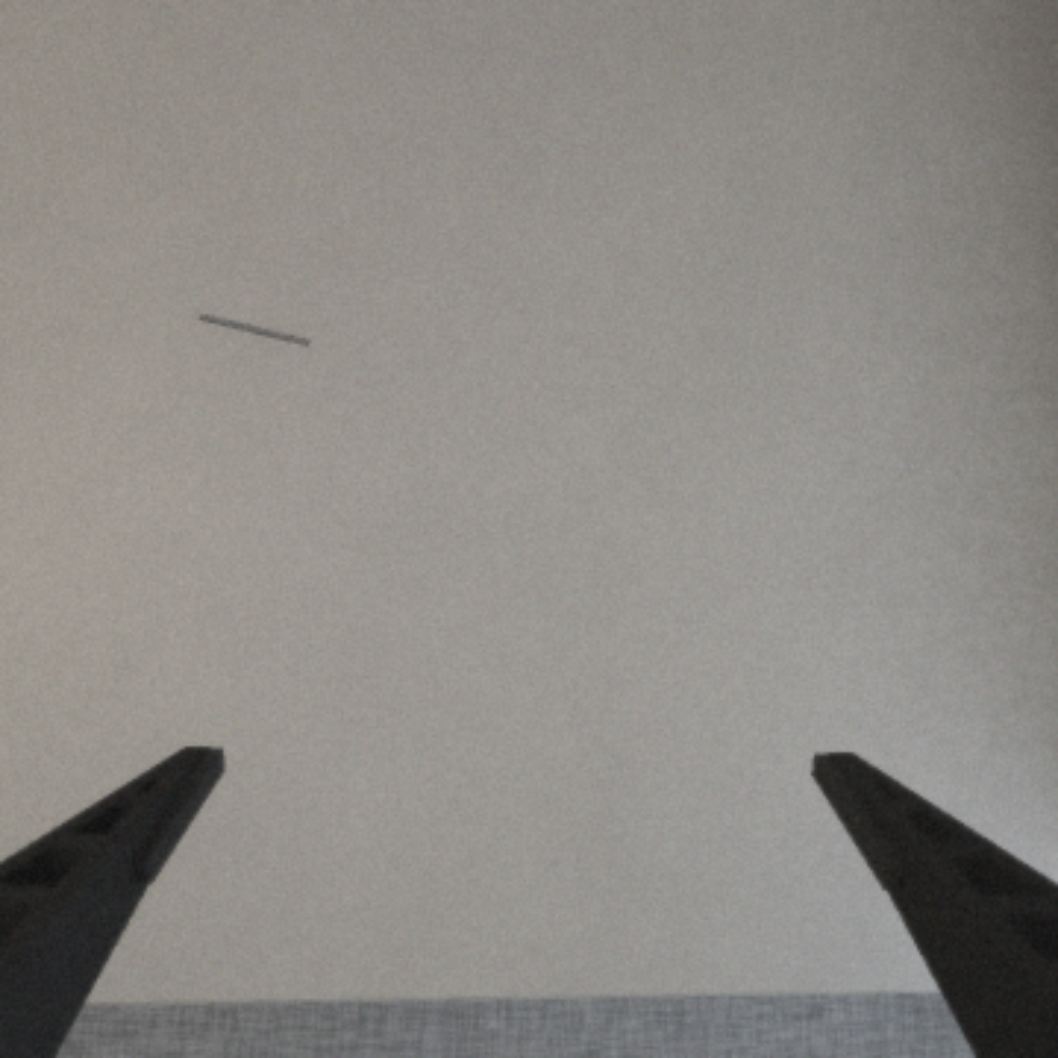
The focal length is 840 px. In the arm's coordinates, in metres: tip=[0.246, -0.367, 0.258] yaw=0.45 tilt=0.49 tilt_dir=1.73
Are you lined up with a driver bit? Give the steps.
Driver bit: pixel (254, 330)
Where the gripper would land: (435, 730)
Gap right in the image ≈ -0.091 m
Gap up in the image ≈ 0.185 m
Image right, in the arm's axes = (cos(yaw), sin(yaw)) = (cos(0.45), sin(0.45)) = (0.900, 0.435)
Image up, in the arm's axes = (-sin(yaw), cos(yaw)) = (-0.435, 0.900)
Move = gap right × image right + gap up × image up = -0.091 × (0.900, 0.435) + 0.185 × (-0.435, 0.900) = (-0.162, 0.127) m
Target = tip + move = (0.246, -0.367) + (-0.162, 0.127) = (0.084, -0.240) m
Distance to move = √((-0.162)² + 0.127²) = 0.206 m
Lined up (within 0.02 m)? 0.206 ≥ 0.02, so no
